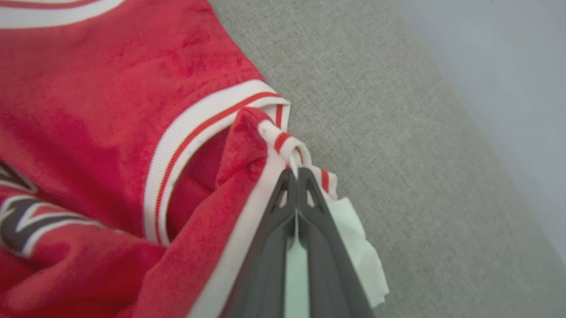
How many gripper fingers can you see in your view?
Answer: Two
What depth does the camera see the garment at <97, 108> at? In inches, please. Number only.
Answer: 4.3
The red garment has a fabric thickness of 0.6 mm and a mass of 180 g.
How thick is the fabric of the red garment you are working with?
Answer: 0.6 mm
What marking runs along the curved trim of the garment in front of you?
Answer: The white trim has a thin red stripe running along it.
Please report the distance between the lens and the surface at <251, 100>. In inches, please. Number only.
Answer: 4.9
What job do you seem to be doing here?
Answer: Handling or folding a garment
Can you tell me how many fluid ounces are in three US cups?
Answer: There are 24 US fluid ounces in three US cups.
